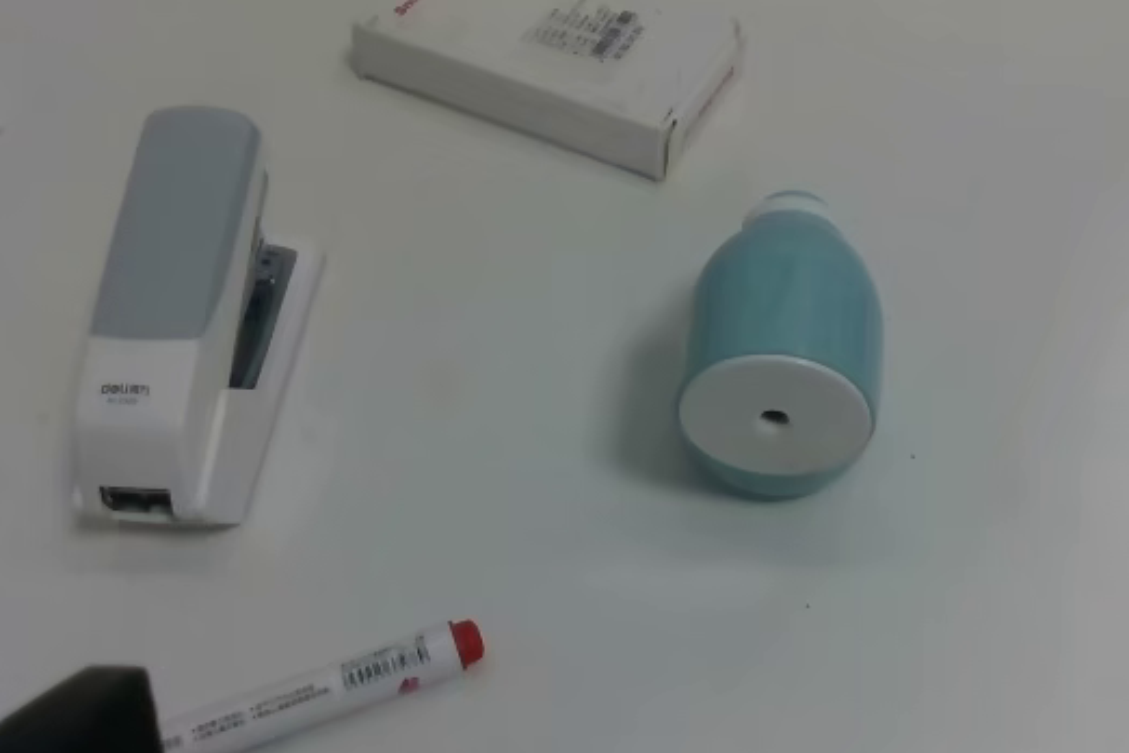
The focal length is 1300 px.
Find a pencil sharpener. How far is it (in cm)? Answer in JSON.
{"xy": [781, 351], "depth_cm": 37.4}
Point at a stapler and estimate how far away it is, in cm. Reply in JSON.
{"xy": [189, 319], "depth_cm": 40.3}
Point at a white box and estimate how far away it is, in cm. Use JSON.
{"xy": [552, 59], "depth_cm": 53.8}
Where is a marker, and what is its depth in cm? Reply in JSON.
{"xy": [325, 689], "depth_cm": 39.6}
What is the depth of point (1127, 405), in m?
0.475
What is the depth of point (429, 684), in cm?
40.8
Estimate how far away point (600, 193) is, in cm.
54.2
